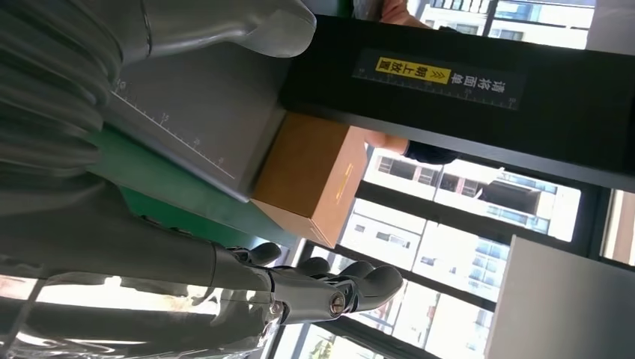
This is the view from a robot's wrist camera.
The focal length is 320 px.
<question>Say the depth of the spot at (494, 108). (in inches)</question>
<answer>That's 13.7 in.</answer>
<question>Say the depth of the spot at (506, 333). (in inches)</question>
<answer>That's 68.5 in.</answer>
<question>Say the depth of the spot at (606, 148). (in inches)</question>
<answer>That's 12.2 in.</answer>
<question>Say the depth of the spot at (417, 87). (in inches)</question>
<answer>That's 14.8 in.</answer>
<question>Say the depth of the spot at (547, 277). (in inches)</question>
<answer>That's 71.9 in.</answer>
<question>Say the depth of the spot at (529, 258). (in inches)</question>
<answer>That's 74.4 in.</answer>
